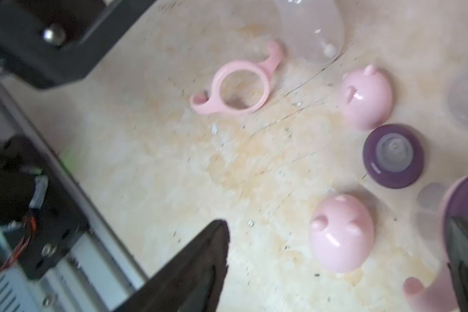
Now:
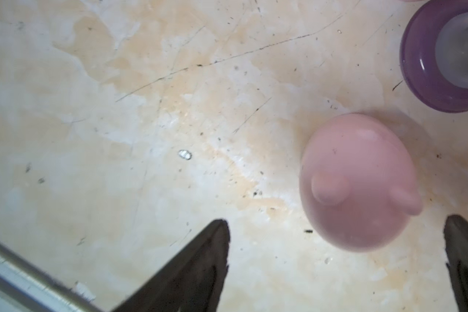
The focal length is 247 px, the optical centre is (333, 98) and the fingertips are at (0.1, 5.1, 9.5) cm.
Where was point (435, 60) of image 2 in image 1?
[377, 158]
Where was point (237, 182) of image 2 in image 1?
[276, 240]
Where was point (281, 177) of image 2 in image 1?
[301, 236]
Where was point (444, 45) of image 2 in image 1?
[380, 149]
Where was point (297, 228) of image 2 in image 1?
[310, 272]
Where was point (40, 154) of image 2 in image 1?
[182, 225]
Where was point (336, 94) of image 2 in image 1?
[331, 183]
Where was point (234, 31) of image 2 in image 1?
[280, 154]
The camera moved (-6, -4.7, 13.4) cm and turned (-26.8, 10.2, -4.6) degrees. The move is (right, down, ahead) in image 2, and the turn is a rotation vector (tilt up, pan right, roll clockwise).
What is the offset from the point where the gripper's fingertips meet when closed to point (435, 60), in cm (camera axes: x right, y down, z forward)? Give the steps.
Match in image 1: (377, 158)
Lens distortion: small
Corrected for the turn = (377, 158) rotated by (26.8, -10.2, 4.6) degrees = (332, 42)
Shift in x = 332 - 435 = -103 px
Pixels from centre = 332 - 333 = -1 px
Depth = (focal length * move right - pixels from centre * move ahead) / shift = (247 * (-6) - (-1) * 13.4) / (-103) = (-1482 - (-13.4)) / (-103) = -1468.6 / (-103) = 14.3 cm
Right of the camera ~ 5.9 cm
Down from the camera ~ -2.0 cm
From the fingertips = (right, down, depth) - fingertips = (5.9, -2.0, 14.3) - (0.1, 5.1, 9.5) = (5.8, -7.1, 4.8) cm
Between the fingers? no
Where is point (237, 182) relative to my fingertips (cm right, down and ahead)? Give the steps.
Match in image 1: (276, 240)
Lens distortion: small, but non-square pixels can throw off triangulation
Estimated depth ~ 15.8 cm
Right of the camera ~ -6.2 cm
Down from the camera ~ 5.0 cm
From the fingertips = (right, down, depth) - fingertips = (-6.2, 5.0, 15.8) - (0.1, 5.1, 9.5) = (-6.3, -0.1, 6.3) cm
Between the fingers? no
